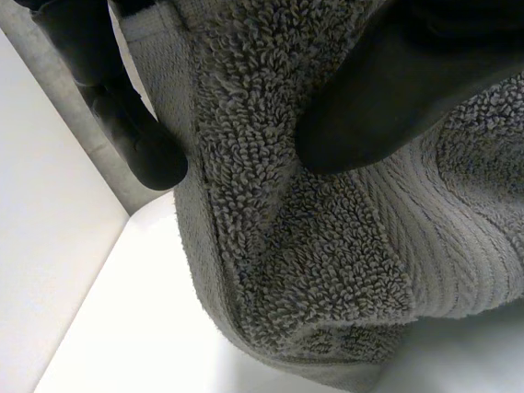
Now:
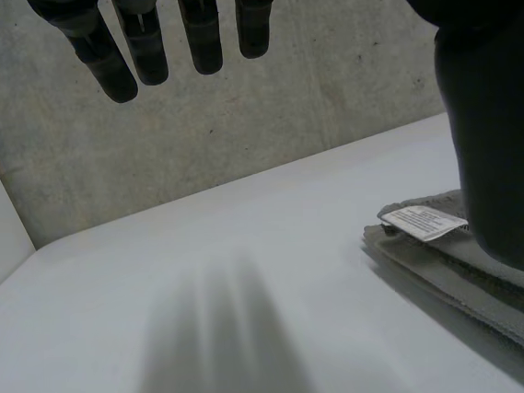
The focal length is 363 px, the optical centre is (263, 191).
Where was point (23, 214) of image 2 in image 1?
[113, 186]
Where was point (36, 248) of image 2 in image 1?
[129, 214]
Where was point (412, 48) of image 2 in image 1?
out of view
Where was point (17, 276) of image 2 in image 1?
[124, 238]
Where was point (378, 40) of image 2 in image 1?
out of view
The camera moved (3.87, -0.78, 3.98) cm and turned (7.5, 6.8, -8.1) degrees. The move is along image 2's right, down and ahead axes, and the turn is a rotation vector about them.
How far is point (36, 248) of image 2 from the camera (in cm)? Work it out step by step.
Match in image 1: (129, 214)
Lens distortion: small
Without the rotation = (129, 214) rotated by (-7.5, -6.8, 8.1) degrees = (70, 241)
Disparity in x = 70 - 36 = 34 px
Pixels from centre = 70 - 263 = -193 px
Depth = (focal length · move right - pixels from centre · move ahead) / disparity = (363 · 3.87 - (-193) · 3.98) / 34 = (1404.81 - (-768.14)) / 34 = 2172.95 / 34 = 63.9 cm
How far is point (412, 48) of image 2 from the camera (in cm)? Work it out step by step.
Match in image 1: out of view, so can't triangulate
Depth ≈ 69.0 cm
